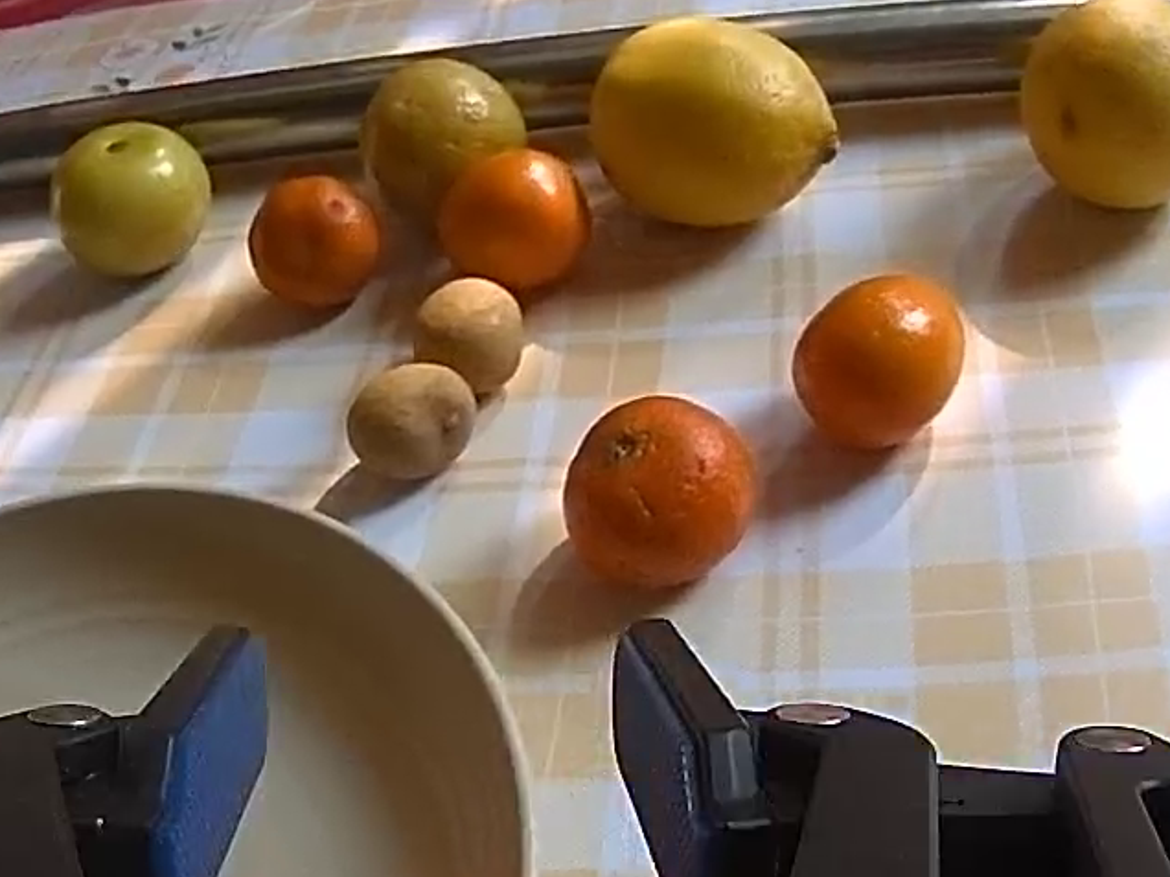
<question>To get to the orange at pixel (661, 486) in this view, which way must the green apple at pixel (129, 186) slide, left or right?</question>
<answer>right</answer>
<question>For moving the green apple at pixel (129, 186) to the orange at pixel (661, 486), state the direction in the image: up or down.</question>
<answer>down</answer>
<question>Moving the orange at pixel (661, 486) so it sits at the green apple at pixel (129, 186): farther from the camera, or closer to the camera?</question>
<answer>farther</answer>
